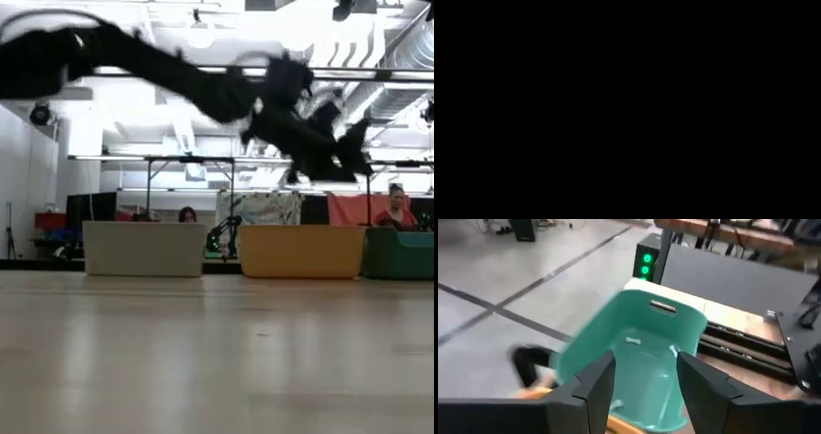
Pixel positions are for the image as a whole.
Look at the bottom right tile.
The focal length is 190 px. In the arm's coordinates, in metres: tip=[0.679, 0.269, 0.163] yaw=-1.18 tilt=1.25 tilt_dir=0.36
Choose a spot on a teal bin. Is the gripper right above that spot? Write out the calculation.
Teal bin: pixel (635, 356)
Going straight down, the gripper lands at: (635, 424)
Gap right in the image ≈ 0.009 m
Gap up in the image ≈ 0.138 m
Image right, in the arm's axes = (cos(yaw), sin(yaw)) = (cos(-1.18), sin(-1.18)) = (0.381, -0.925)
Image up, in the arm's axes = (-sin(yaw), cos(yaw)) = (0.925, 0.381)
Move = gap right × image right + gap up × image up = 0.009 × (0.381, -0.925) + 0.138 × (0.925, 0.381) = (0.131, 0.044) m
New position = tip + move = (0.679, 0.269) + (0.131, 0.044) = (0.810, 0.313) m
Length of the move = √(0.131² + 0.044²) = 0.138 m
Lined up (within 0.02 m)? 0.138 ≥ 0.02, so no
